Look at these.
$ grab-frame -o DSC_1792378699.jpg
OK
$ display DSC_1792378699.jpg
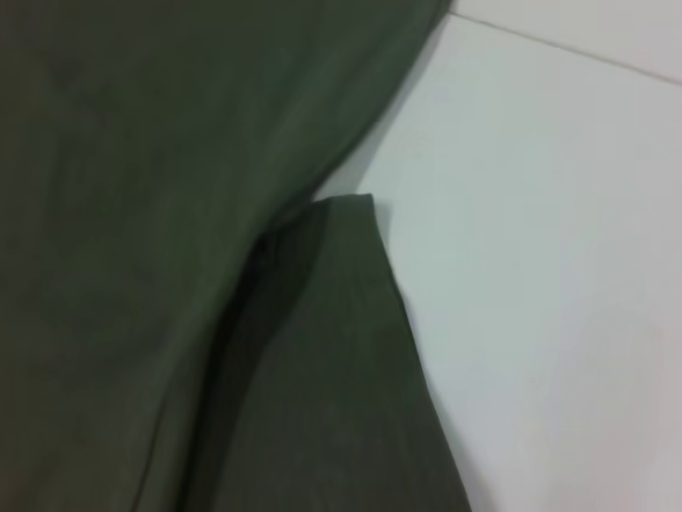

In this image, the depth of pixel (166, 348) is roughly 29.0 cm.
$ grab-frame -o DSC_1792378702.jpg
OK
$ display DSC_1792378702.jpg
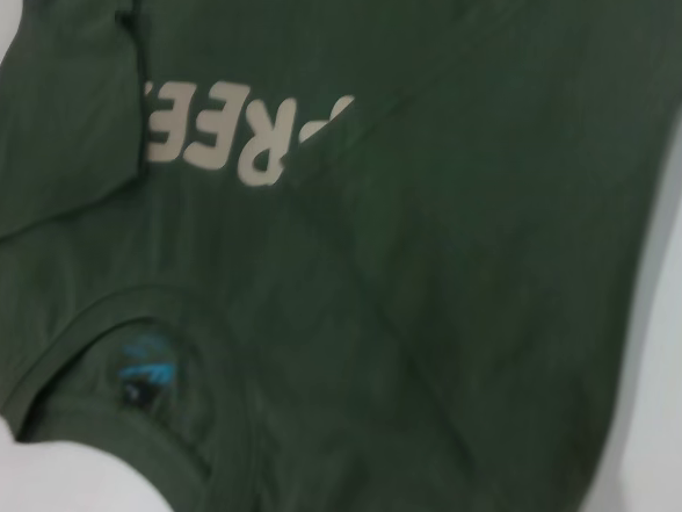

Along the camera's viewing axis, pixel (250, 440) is 34.7 cm out.
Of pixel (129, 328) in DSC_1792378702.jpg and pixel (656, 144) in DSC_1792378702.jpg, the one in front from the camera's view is pixel (656, 144) in DSC_1792378702.jpg.
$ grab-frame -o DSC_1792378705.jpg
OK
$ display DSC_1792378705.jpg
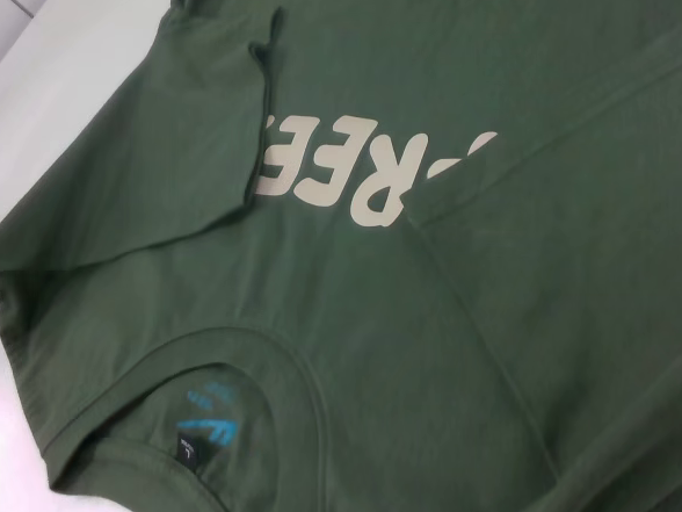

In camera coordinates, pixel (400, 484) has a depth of 26.2 cm.
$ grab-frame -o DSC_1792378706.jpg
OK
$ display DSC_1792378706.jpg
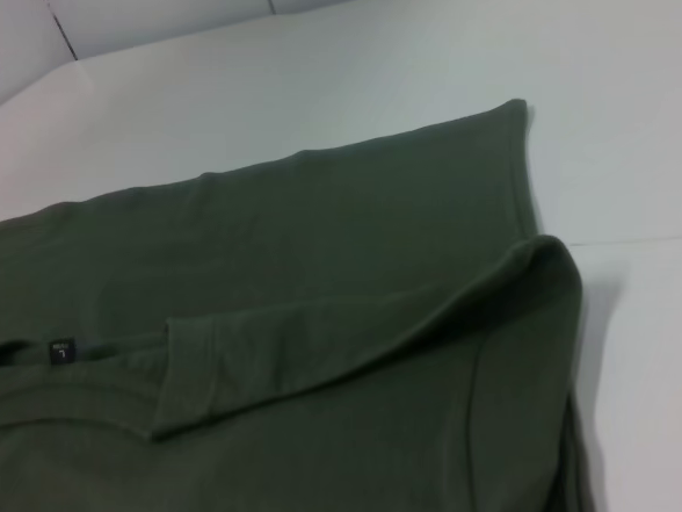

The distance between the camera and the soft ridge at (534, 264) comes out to 34.8 cm.
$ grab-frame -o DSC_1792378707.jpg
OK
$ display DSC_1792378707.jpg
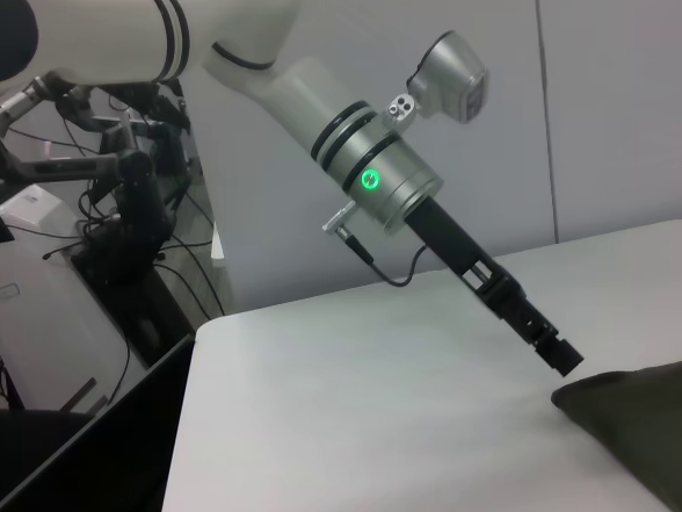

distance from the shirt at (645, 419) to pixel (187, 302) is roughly 169.5 cm
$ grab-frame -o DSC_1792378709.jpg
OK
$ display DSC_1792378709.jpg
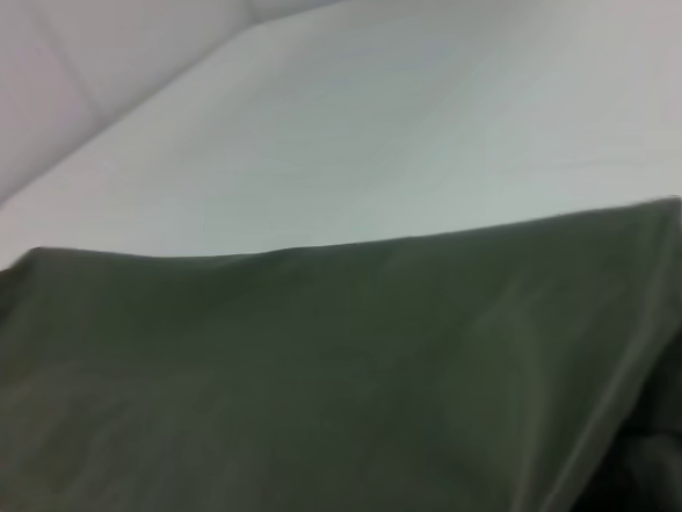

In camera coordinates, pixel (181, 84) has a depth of 109.3 cm.
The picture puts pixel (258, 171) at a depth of 66.4 cm.
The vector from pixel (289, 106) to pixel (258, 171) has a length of 16.4 cm.
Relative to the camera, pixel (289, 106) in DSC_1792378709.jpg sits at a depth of 79.9 cm.
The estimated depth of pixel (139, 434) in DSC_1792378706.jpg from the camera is 34.2 cm.
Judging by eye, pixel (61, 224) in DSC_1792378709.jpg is 74.7 cm from the camera.
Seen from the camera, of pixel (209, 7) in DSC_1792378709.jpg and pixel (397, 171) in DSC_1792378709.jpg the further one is pixel (209, 7) in DSC_1792378709.jpg.
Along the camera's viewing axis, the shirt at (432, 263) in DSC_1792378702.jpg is 32.6 cm out.
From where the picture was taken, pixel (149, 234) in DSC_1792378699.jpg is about 31.4 cm away.
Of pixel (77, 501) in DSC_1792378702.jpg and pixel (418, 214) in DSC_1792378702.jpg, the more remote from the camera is pixel (77, 501) in DSC_1792378702.jpg.
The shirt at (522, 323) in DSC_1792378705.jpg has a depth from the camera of 26.6 cm.
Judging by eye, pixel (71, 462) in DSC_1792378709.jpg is 38.9 cm from the camera.
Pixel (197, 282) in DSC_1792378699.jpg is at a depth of 30.3 cm.
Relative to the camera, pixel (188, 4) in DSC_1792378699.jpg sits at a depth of 37.8 cm.
